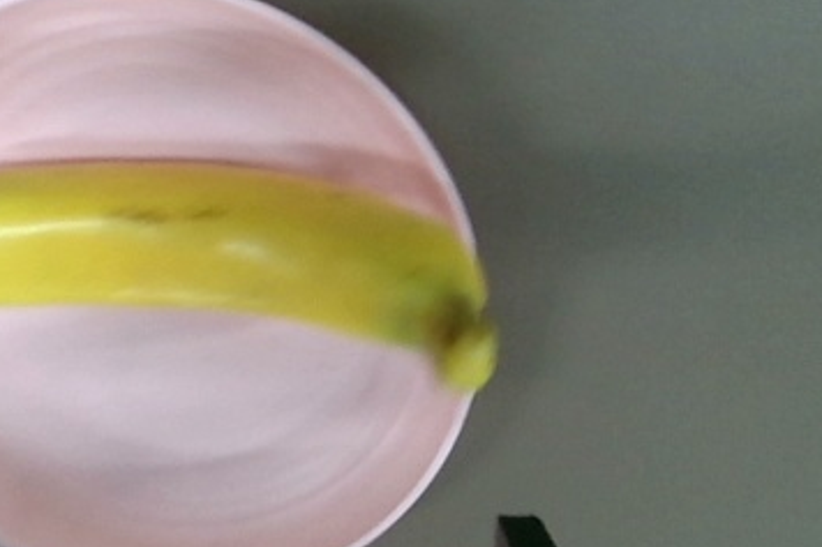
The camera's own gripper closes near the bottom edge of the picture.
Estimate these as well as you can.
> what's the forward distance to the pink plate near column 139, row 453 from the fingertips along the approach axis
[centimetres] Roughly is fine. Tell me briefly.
Approx. 13 cm.
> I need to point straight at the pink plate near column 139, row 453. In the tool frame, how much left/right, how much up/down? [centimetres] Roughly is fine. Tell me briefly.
Move the gripper 4 cm left and 4 cm down.
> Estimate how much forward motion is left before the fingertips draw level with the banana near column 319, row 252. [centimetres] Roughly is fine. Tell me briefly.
It's 5 cm.
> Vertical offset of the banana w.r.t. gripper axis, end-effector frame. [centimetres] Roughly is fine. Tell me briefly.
I'd say 4 cm up.
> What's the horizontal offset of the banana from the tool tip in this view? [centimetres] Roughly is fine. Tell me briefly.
2 cm right.
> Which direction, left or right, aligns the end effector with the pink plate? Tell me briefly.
I'd say left.
